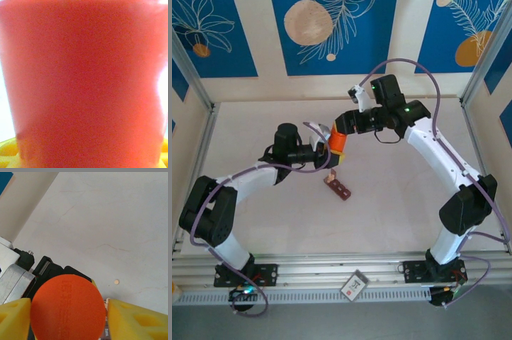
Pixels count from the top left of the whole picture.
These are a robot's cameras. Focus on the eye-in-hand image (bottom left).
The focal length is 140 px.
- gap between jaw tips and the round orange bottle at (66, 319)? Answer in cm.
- 1.3cm.
